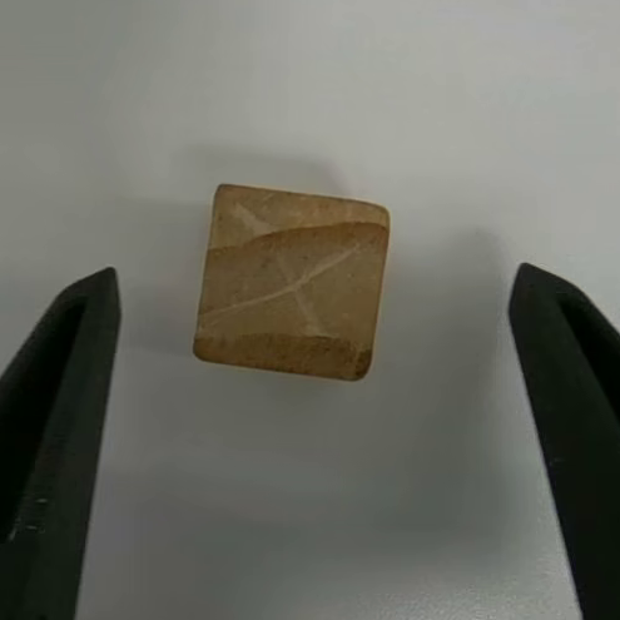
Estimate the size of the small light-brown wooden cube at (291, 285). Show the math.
Real span ≈ 2.5 cm
Opposite edges: (280, 372), (304, 194)
Span in pixels = √((304 - 280)² + (372 - 194)²) = 180 px
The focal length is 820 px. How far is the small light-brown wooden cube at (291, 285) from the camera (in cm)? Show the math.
Distance = focal length × real span / span in pixels = 820 × 2.5 / 180 = 11.4 cm
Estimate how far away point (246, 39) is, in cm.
14.5
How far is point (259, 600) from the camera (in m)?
0.144
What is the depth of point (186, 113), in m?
0.145
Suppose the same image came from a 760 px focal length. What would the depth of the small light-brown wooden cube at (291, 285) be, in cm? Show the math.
Distance = focal length × real span / span in pixels = 760 × 2.5 / 180 = 10.6 cm
